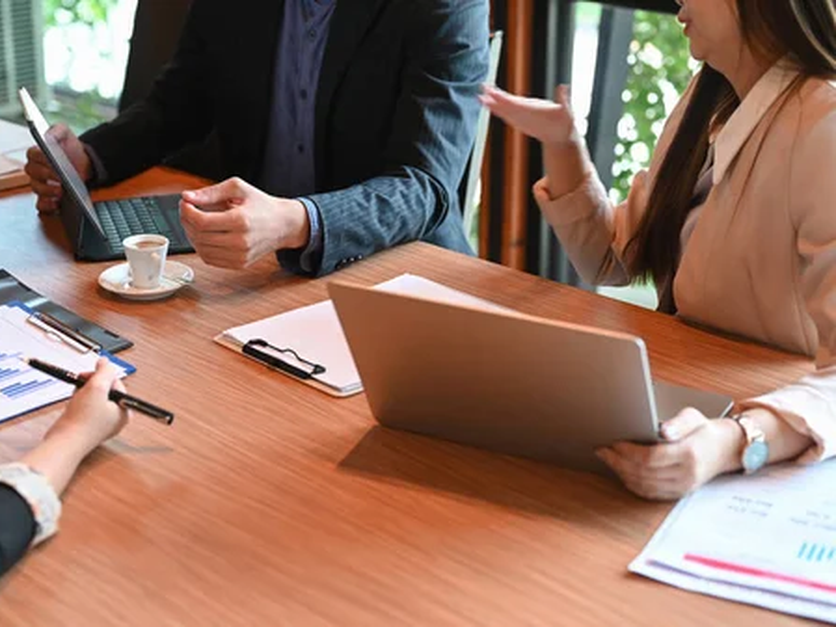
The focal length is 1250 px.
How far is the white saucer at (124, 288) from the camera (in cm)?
163.2
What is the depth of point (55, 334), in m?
1.465
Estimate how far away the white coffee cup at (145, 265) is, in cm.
160.5
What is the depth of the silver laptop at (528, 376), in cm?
116.6
